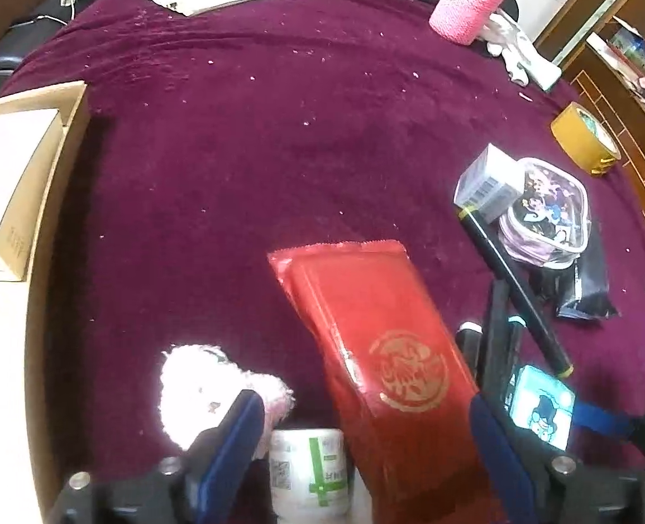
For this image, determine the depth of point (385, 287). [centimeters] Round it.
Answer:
Close to 16 cm.
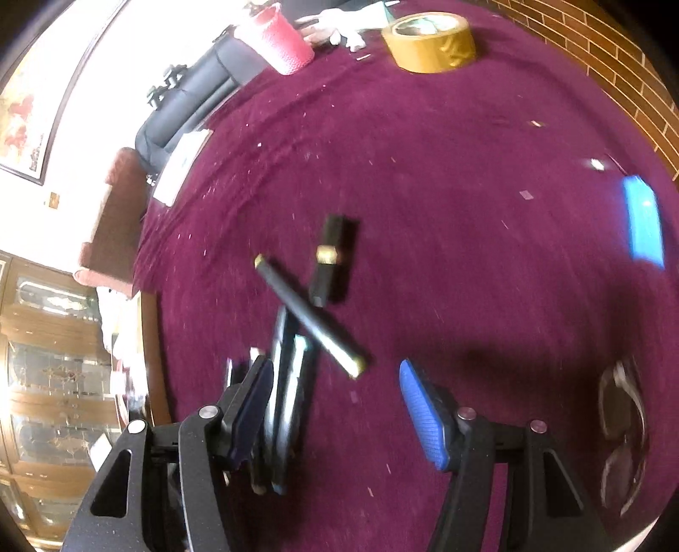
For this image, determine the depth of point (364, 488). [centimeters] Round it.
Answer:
Close to 16 cm.
